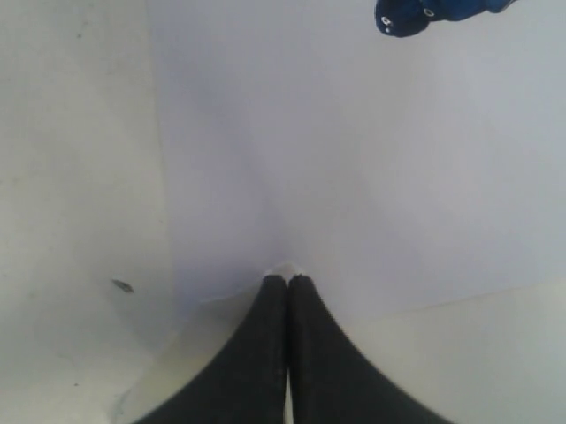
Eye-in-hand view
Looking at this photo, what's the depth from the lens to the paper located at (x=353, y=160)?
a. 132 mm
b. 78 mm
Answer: a
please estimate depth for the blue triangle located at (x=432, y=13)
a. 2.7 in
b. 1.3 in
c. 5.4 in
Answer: c
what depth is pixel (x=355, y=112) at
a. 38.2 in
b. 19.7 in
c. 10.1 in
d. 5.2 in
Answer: d
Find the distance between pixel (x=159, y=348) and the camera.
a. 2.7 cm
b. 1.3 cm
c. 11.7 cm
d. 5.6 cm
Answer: c
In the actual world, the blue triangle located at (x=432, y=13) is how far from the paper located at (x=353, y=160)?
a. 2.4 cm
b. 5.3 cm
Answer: b
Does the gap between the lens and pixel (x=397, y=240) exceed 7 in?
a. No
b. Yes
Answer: a
